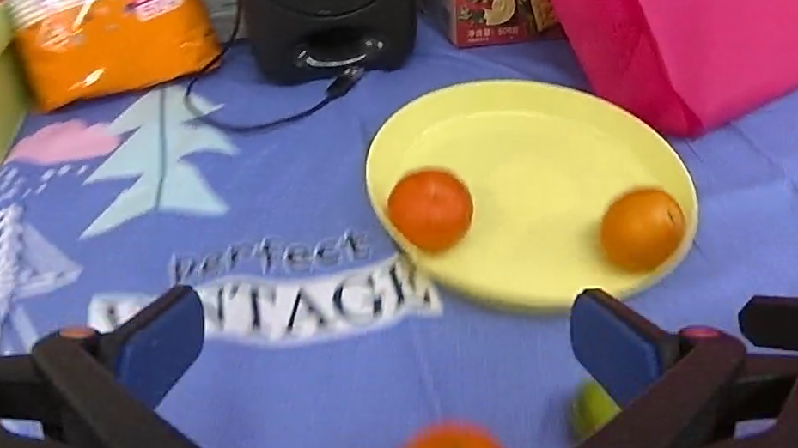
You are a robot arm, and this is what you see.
For grasp planning: is the width of the tomato near 430,203 less than 100 mm? Answer yes or no.
Yes
Tell me: right or left, which way does the plate near 545,157 have to move to be centred across the width of the photo?
left
